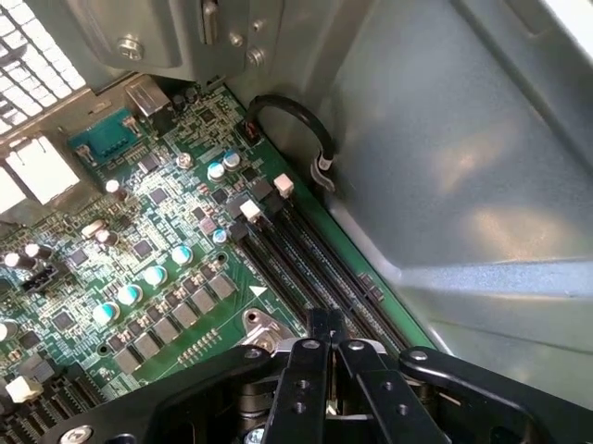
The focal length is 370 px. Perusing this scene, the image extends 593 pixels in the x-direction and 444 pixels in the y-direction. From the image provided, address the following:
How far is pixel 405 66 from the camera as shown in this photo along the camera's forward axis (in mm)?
91

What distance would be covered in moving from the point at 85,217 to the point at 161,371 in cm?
8.0

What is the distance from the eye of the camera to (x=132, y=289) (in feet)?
0.53

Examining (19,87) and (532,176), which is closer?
(532,176)

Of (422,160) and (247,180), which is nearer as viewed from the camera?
(422,160)

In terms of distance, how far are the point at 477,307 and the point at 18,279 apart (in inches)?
7.56

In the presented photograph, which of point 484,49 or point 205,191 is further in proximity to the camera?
point 205,191

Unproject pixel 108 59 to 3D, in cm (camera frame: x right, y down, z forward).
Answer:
(-6.6, -5.9, 12.8)

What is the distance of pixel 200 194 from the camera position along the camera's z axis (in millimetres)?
180

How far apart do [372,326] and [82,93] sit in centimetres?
16.6

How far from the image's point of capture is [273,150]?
7.53 inches

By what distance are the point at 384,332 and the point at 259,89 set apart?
131mm

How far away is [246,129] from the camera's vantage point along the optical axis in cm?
17.9

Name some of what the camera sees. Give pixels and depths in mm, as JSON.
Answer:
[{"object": "green motherboard", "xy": [157, 277], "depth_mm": 163}]

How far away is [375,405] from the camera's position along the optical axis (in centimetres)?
7.6

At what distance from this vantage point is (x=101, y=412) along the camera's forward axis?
0.08 metres

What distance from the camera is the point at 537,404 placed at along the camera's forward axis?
7.8cm

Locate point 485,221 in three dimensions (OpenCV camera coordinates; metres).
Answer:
(0.055, -0.001, 0.105)
